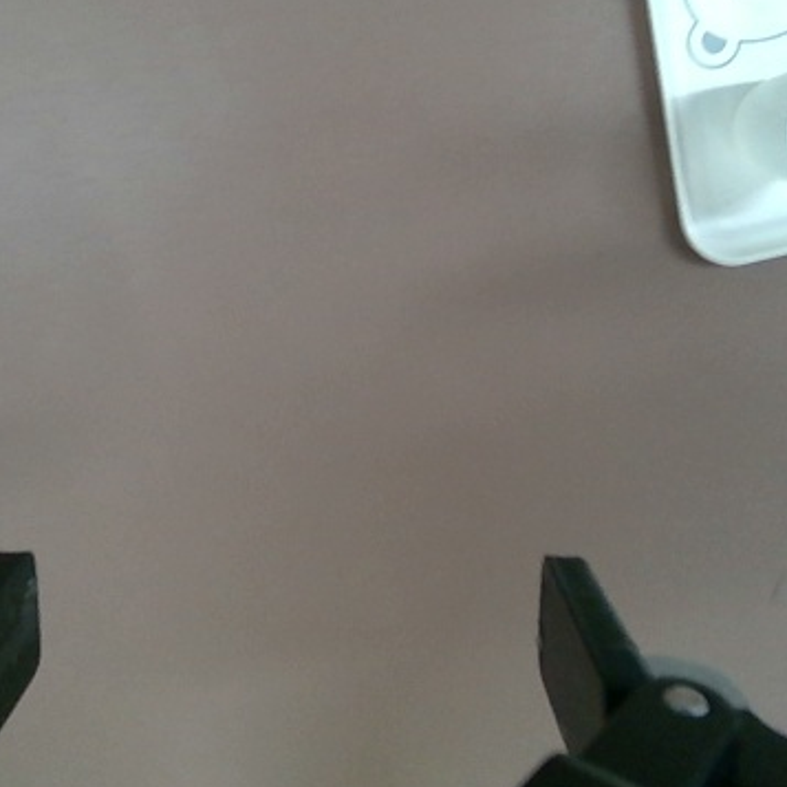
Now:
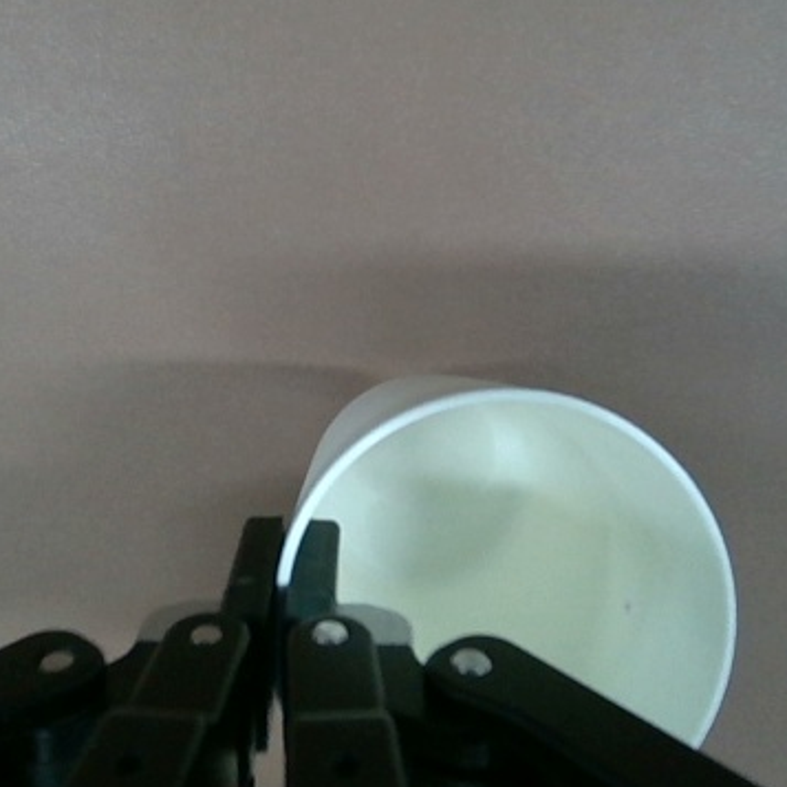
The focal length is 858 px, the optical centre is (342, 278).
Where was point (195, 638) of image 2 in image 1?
on the gripper
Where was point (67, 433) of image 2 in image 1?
[195, 398]
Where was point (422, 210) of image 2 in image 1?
[327, 266]
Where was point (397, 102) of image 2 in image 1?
[304, 220]
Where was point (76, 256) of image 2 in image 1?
[180, 322]
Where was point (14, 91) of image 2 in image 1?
[136, 257]
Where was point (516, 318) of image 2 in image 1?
[383, 303]
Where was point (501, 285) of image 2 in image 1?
[372, 290]
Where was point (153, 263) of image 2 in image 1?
[214, 317]
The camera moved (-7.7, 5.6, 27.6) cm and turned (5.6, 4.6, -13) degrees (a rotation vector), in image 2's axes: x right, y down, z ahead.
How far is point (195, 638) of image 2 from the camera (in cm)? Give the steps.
In image 1: it moves with the camera, so can't triangulate
Estimated depth ≈ 11.8 cm
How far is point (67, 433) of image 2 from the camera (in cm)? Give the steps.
In image 1: (195, 398)
Lens distortion: small
With the camera's turn undone = (195, 398) rotated by (-5.6, -4.6, 13) degrees = (86, 442)
Parallax in x = 86 - 67 = 19 px
Pixels from centre = 86 - 342 = -256 px
Depth = (focal length * move right - pixels from centre * move ahead) / parallax = (858 * (-7.7) - (-256) * 27.6) / 19 = (-6606.6 - (-7065.6)) / 19 = 459 / 19 = 24.2 cm
